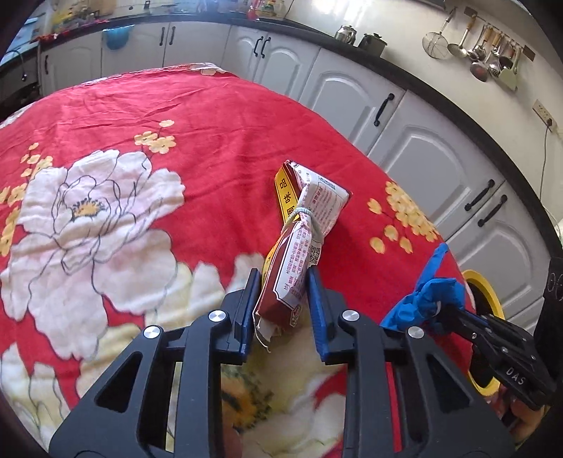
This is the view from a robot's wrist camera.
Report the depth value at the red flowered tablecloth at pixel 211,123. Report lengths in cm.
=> The camera is 21.3 cm from the red flowered tablecloth at pixel 211,123.
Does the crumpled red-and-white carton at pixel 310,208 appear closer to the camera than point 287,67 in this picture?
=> yes
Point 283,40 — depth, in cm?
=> Close to 74.2 cm.
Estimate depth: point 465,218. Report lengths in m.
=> Its depth is about 0.462 m.
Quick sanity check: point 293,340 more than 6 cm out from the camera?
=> yes
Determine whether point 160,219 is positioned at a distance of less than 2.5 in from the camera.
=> no
